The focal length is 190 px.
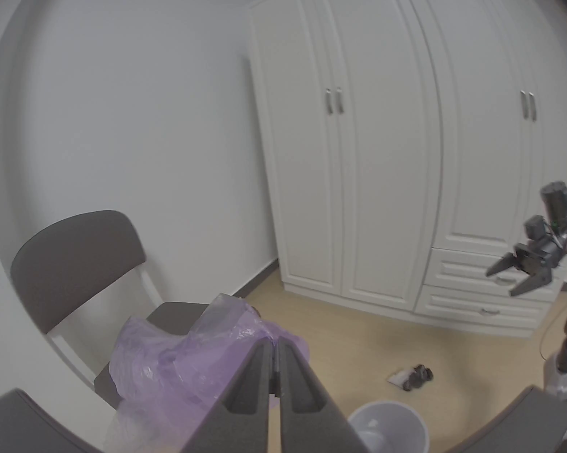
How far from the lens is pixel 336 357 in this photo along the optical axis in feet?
2.36

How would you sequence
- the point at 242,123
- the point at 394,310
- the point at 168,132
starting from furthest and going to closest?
the point at 242,123 → the point at 394,310 → the point at 168,132

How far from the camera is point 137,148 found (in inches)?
23.42

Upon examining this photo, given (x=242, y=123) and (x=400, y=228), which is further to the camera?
(x=242, y=123)

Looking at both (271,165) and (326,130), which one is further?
(271,165)

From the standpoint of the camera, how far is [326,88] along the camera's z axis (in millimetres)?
689

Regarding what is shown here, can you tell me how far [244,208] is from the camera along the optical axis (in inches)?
45.55

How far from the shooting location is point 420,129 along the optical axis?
0.57 metres

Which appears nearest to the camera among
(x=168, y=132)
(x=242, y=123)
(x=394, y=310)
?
(x=168, y=132)

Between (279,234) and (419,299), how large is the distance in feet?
2.66

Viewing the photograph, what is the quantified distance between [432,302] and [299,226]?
77.8cm

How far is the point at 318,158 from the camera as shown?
81.8cm

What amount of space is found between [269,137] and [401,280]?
0.95 metres

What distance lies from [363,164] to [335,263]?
19.71 inches

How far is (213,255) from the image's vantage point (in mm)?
972

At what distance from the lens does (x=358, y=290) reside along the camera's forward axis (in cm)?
93.2

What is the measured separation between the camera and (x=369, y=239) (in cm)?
81.7

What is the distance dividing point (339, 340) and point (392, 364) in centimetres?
27.6

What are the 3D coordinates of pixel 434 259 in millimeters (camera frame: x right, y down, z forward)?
(654, 128, 678)

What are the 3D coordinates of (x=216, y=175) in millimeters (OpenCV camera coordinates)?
(-354, -276, 956)

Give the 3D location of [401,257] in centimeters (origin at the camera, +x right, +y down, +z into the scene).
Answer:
(53.1, 13.1, 76.1)

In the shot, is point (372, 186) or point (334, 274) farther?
point (334, 274)

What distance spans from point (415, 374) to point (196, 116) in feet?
4.70
